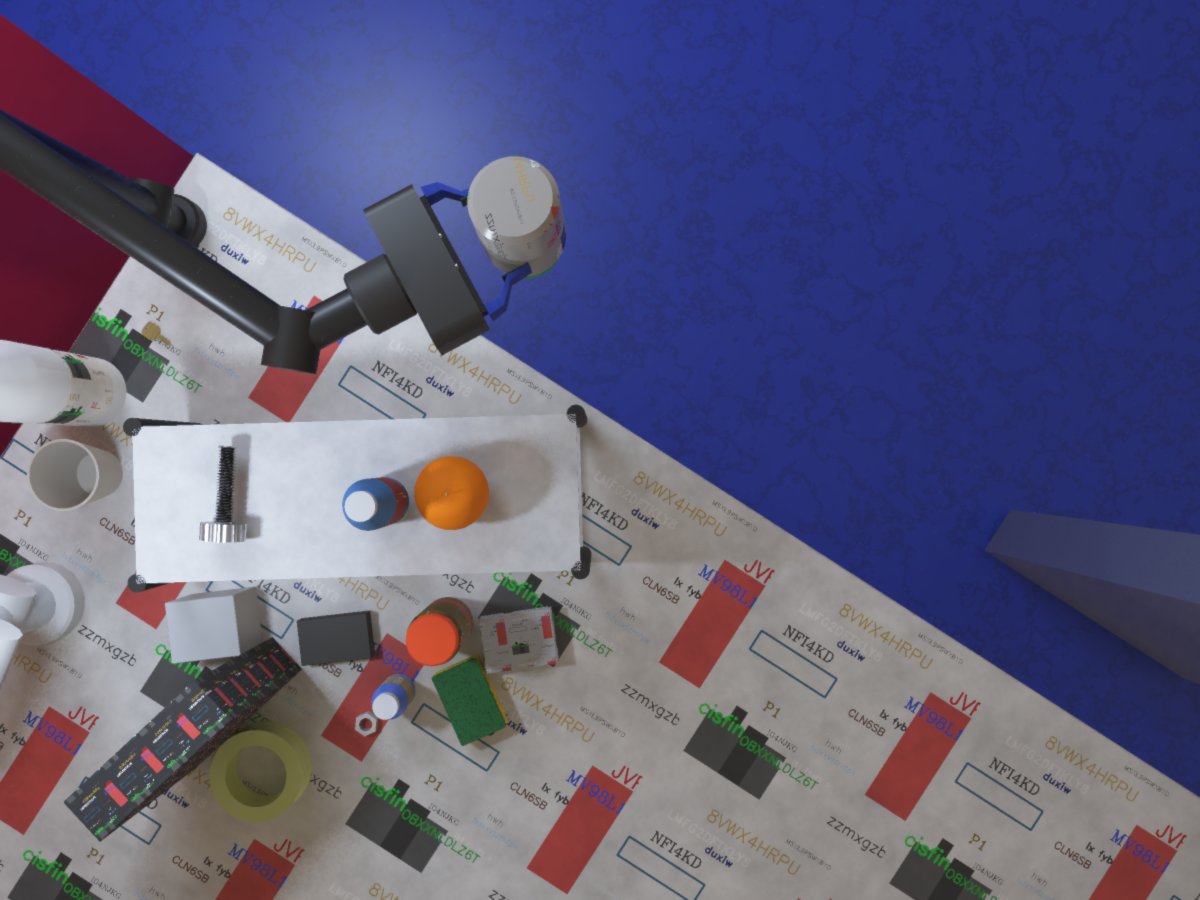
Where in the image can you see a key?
[154,333]

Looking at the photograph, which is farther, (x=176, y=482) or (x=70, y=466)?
(x=70, y=466)

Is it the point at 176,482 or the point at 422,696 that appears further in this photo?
the point at 422,696

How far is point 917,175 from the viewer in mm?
2344

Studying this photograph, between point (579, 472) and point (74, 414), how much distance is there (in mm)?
607

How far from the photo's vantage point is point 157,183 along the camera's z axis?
1.355 metres

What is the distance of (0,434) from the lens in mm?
2037

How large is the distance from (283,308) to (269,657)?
1.715 ft

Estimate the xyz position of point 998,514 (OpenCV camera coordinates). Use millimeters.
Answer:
(802, 130, 2341)

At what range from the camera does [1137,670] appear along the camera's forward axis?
92.11 inches

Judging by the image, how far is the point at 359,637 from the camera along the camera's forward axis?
4.782 ft

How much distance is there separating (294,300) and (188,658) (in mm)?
462

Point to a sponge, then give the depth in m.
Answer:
(469, 700), 1.451 m

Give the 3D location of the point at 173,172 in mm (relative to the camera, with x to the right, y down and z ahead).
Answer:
(-752, -490, 2052)

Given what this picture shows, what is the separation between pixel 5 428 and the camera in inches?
80.34

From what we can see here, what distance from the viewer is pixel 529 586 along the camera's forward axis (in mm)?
1484

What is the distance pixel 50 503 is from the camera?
4.567 feet

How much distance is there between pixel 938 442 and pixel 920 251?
0.387 meters

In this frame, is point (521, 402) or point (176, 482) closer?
point (176, 482)
